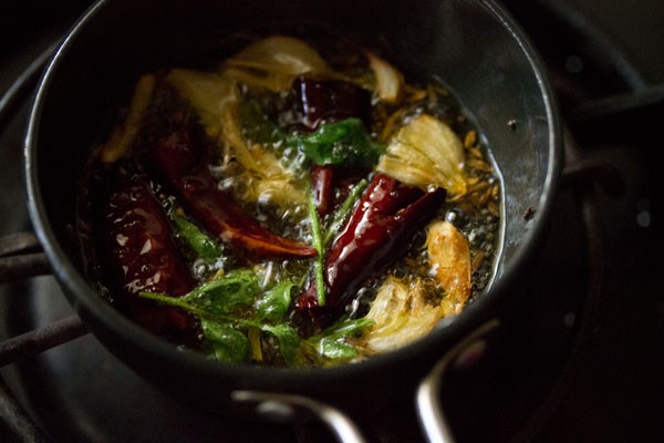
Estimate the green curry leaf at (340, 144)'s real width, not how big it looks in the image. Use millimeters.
That'd be about 11 mm.
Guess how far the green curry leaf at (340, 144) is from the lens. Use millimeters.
Roughly 304 mm.
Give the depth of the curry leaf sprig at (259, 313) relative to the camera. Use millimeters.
The camera is 282 mm from the curry leaf sprig at (259, 313).
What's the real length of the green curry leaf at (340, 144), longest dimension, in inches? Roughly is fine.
That's around 1 in.
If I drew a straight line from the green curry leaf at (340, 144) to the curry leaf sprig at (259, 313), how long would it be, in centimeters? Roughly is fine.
The distance is about 5 cm.
